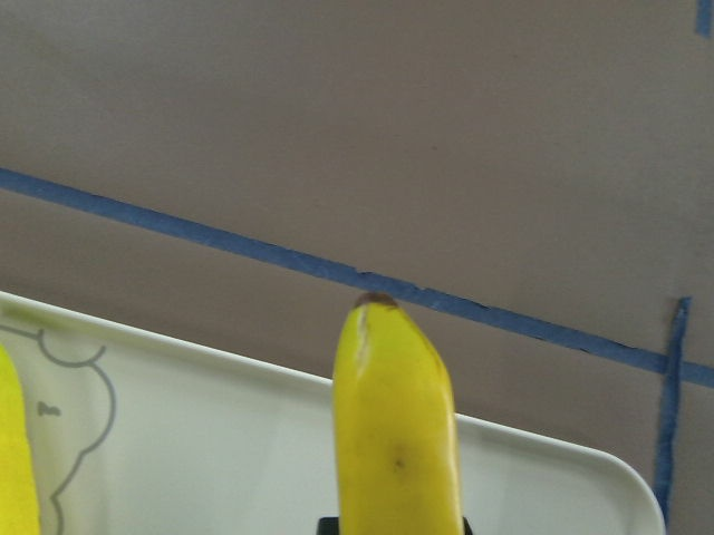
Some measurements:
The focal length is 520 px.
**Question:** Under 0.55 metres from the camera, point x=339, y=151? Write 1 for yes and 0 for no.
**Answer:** 1

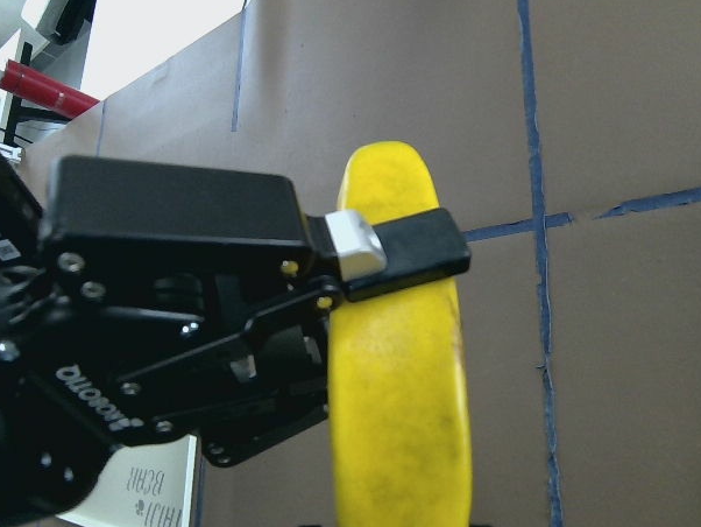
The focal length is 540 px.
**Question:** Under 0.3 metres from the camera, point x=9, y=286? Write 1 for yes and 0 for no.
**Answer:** 1

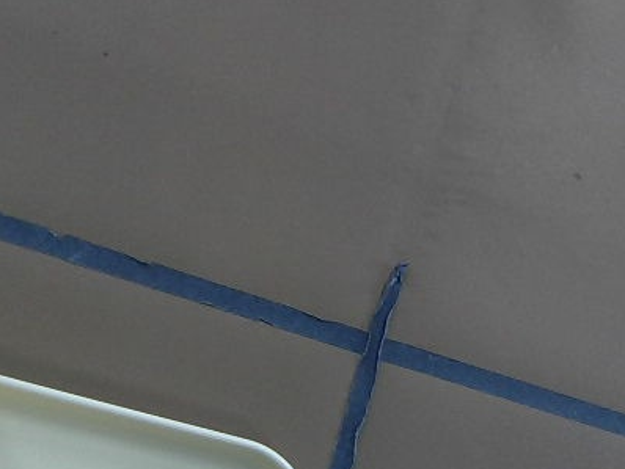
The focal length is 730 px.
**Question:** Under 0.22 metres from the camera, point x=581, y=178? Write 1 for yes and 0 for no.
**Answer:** 0

